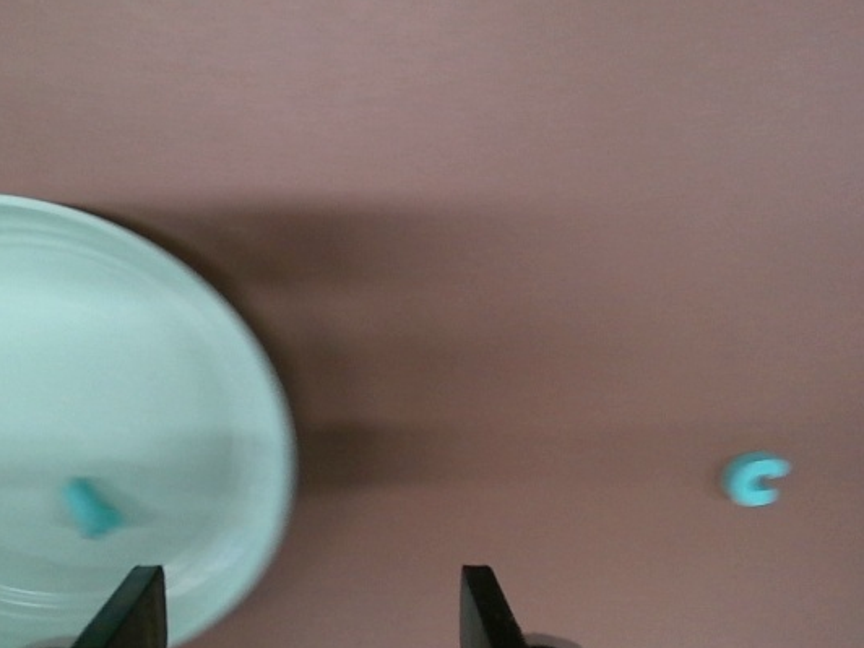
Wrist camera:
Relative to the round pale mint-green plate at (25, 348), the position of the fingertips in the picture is lower.
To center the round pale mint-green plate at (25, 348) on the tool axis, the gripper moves 11.5 centimetres left and 5.7 centimetres up.
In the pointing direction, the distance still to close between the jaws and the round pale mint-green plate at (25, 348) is 8.0 centimetres.
